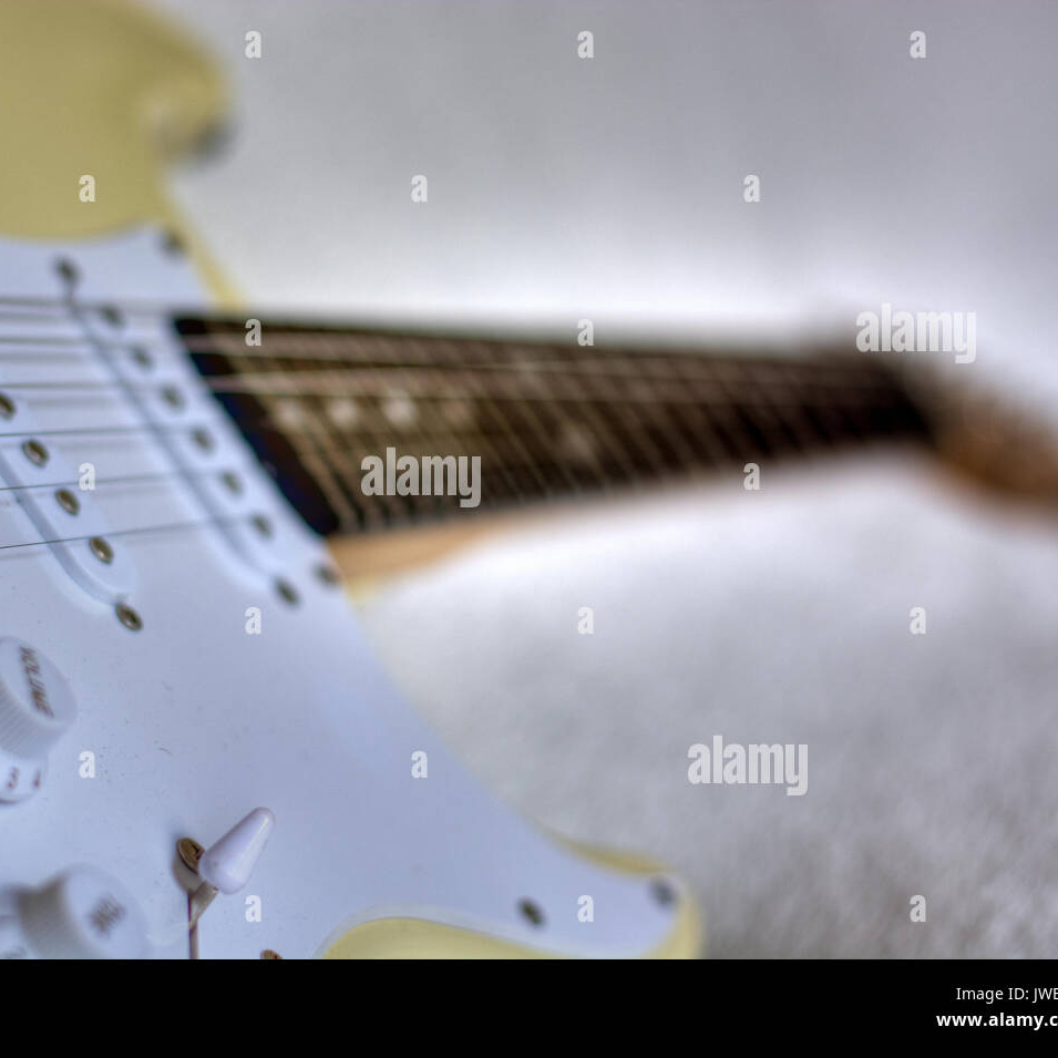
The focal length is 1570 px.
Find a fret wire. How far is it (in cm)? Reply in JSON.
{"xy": [494, 439], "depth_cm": 43.7}
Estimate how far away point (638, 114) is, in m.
0.670
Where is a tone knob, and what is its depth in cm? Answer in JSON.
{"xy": [62, 920], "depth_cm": 26.5}
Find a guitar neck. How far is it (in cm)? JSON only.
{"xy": [522, 414], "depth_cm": 45.1}
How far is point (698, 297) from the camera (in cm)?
63.7
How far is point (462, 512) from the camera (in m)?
0.410
